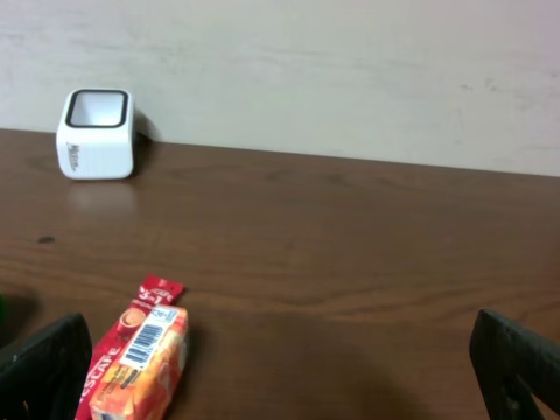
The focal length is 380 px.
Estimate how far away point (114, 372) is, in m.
0.197
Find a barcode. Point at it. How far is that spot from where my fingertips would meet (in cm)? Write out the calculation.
Where the fingertips would meet: at (274, 347), depth ≈ 9.5 cm
Barcode: at (140, 350), depth ≈ 21.0 cm
Ahead = object depth - fingertip depth = 21.0 - 9.5 = 11.5 cm
Right of the fingertips ≈ -7.5 cm
Down from the fingertips ≈ 4.4 cm
Straight-line distance = sqrt(ahead^2 + right^2 + down^2) = sqrt(11.5^2 + (-7.5)^2 + 4.4^2) = 14.4 cm
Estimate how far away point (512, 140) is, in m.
0.598
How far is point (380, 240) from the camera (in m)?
0.420
